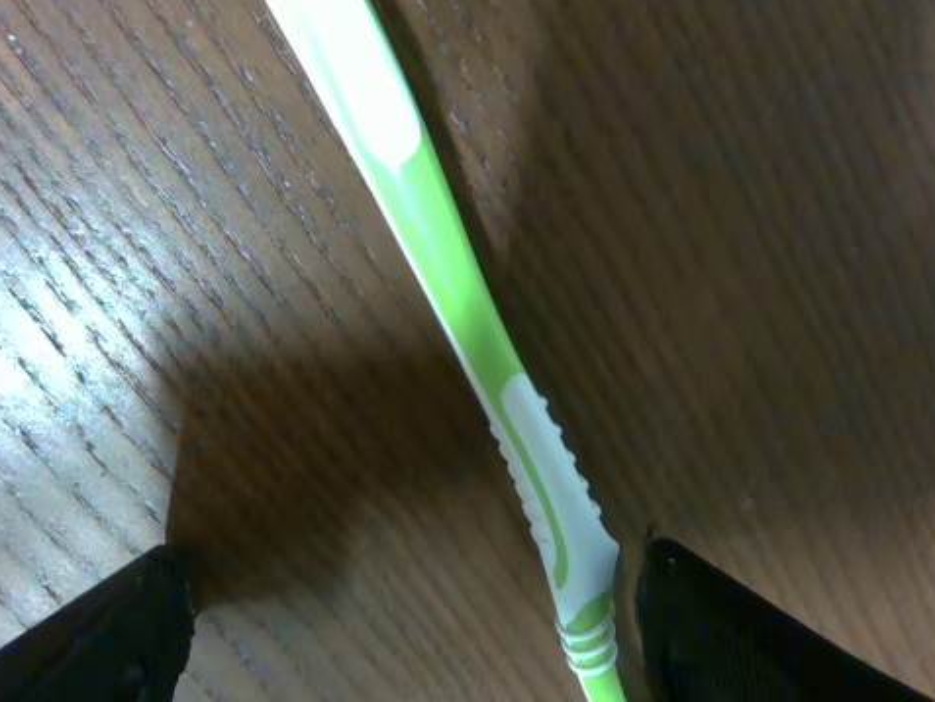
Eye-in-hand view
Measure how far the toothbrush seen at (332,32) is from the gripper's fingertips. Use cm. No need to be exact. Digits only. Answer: 7
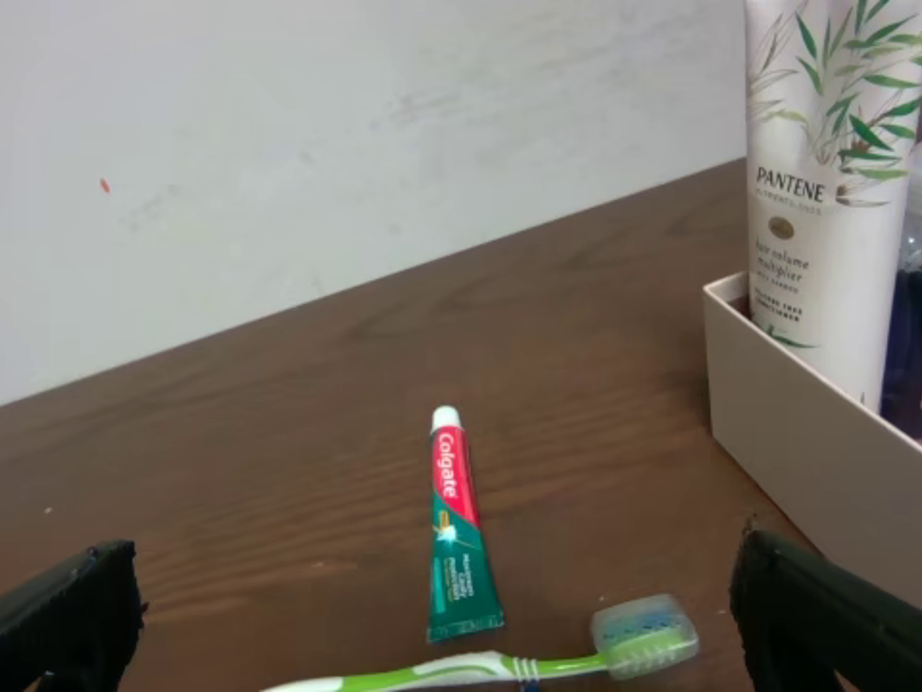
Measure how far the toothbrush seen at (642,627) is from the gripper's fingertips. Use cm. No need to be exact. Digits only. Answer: 19
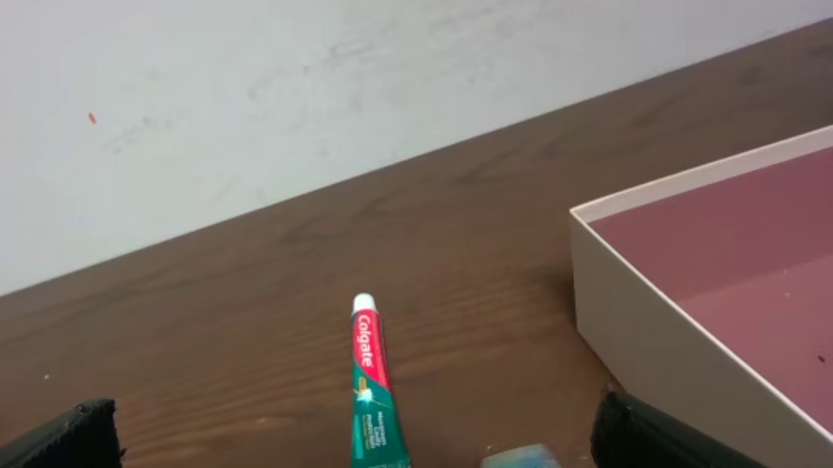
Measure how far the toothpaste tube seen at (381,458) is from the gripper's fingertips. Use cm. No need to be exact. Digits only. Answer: 20
